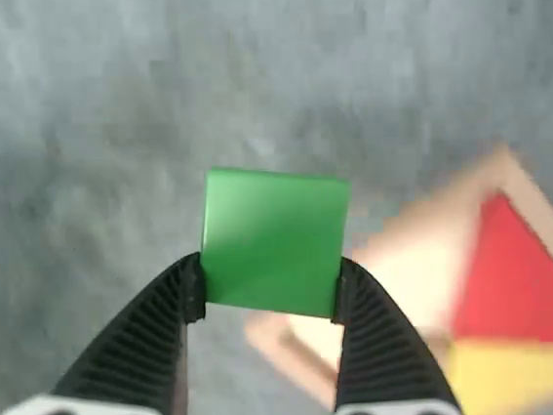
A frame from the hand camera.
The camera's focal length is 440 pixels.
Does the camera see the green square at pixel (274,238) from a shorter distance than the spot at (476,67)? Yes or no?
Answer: yes
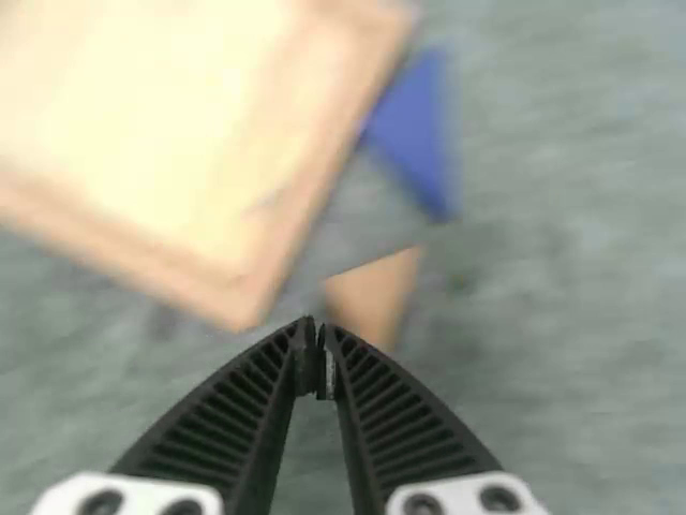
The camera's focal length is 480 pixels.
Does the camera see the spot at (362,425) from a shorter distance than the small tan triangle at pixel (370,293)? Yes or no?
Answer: yes
